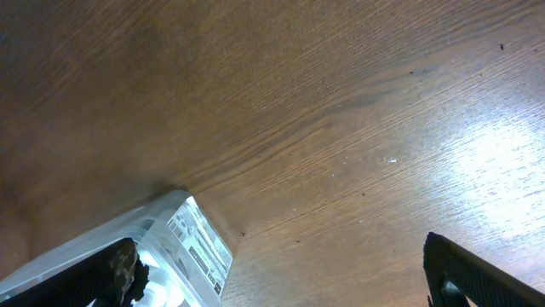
Is the container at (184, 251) right of the gripper or left of it?
left
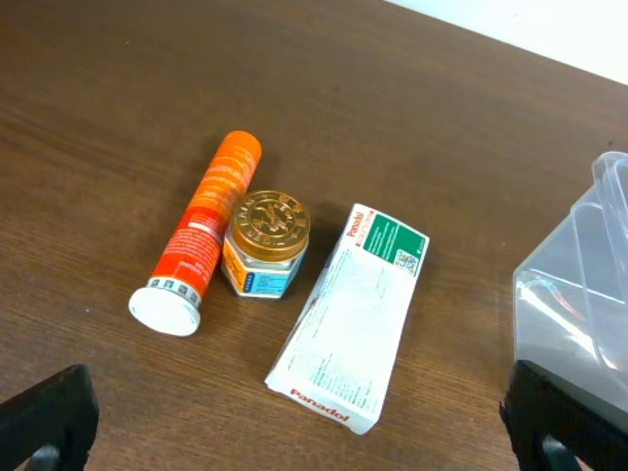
Is the orange bottle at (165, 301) right of the gripper or left of it?
left
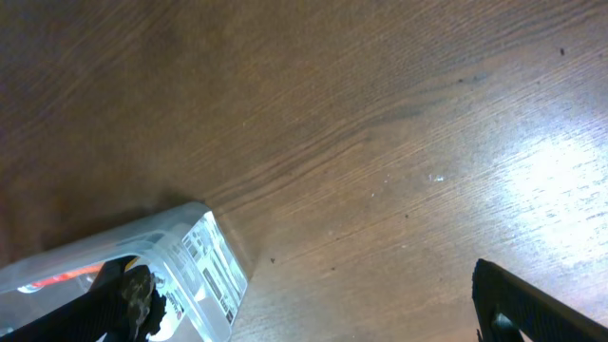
Is the container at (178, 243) right of the gripper or left of it?
left
